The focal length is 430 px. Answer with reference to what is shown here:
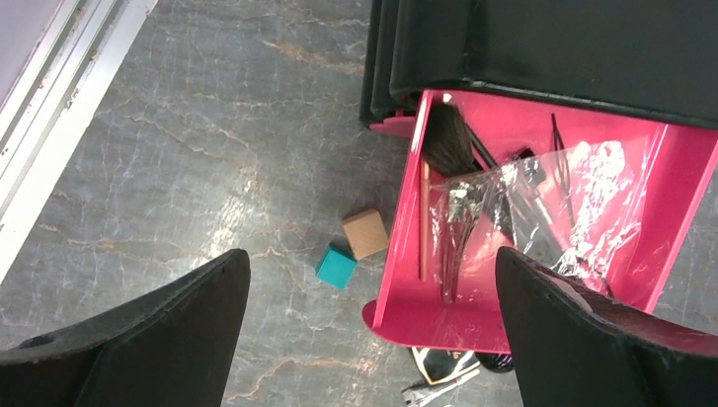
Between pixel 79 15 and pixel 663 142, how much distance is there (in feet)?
1.411

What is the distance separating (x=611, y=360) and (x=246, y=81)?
1.069ft

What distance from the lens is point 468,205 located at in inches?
9.02

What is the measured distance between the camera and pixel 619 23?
18.5 cm

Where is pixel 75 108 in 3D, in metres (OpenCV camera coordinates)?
(-0.218, -0.073, 0.334)

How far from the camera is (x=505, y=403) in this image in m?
0.388

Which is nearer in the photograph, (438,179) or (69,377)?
(69,377)

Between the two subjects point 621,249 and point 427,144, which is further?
point 621,249

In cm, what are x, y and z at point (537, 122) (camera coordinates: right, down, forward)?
(10.2, -4.6, 23.9)

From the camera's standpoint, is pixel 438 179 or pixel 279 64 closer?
pixel 438 179

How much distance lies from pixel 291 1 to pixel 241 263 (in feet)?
0.896

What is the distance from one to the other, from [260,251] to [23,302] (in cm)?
17.9

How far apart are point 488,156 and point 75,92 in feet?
1.066

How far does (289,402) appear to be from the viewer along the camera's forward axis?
36.2 cm

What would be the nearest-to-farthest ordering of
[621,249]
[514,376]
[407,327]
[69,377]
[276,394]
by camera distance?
[69,377]
[407,327]
[621,249]
[276,394]
[514,376]

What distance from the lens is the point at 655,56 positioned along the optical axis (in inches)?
7.41

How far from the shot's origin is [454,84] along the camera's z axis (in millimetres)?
183

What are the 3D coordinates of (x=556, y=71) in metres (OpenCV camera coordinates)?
(0.087, -0.058, 0.182)

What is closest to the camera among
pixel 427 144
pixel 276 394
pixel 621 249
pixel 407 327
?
pixel 427 144

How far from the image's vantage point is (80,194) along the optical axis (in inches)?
13.07

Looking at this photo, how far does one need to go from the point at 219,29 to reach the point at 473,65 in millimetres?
238

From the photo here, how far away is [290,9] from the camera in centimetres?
34.4

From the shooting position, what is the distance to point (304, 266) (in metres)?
0.357
